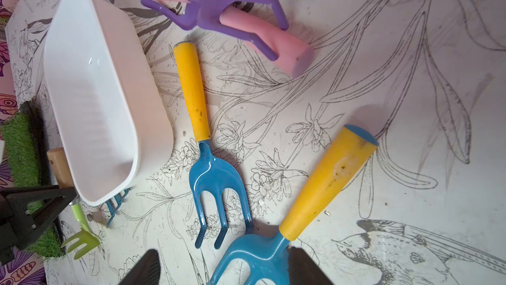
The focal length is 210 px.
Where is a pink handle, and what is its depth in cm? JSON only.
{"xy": [294, 61], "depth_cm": 15.9}
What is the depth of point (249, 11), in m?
0.201
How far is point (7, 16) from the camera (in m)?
0.600
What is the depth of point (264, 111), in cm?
20.2
